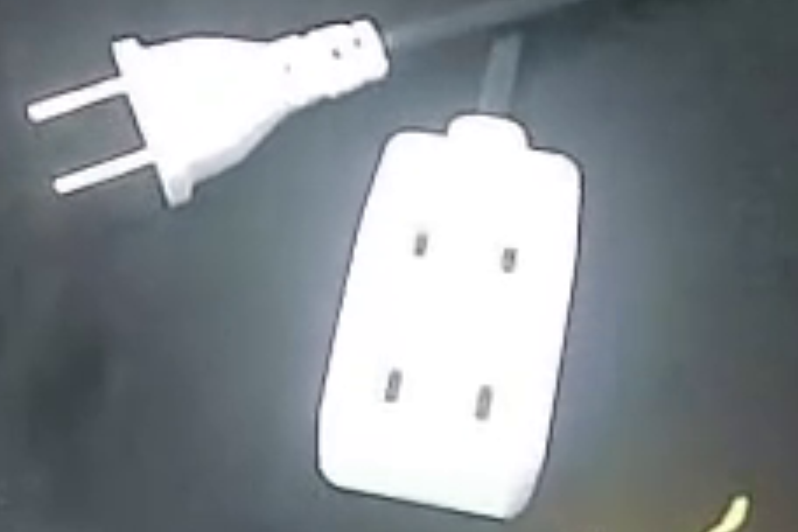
(1) Which appears later when sweeping across the photo from right to left, the white socket block at <439, 397> or the white two-prong plug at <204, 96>?
Options: the white two-prong plug | the white socket block
Solution: the white two-prong plug
(2) Is pulling the white socket block at <439, 397> to the left in the photo a way to move it away from the white two-prong plug?
Options: no | yes
Solution: no
(3) Which is safer from a crop that removes the bottom part of the photo, the white two-prong plug or the white socket block at <439, 397>?
Options: the white socket block | the white two-prong plug
Solution: the white two-prong plug
(4) A scan reads the image's pixels row by row starting from the bottom. Which does it reach first, the white socket block at <439, 397> or the white two-prong plug?
Options: the white two-prong plug | the white socket block
Solution: the white socket block
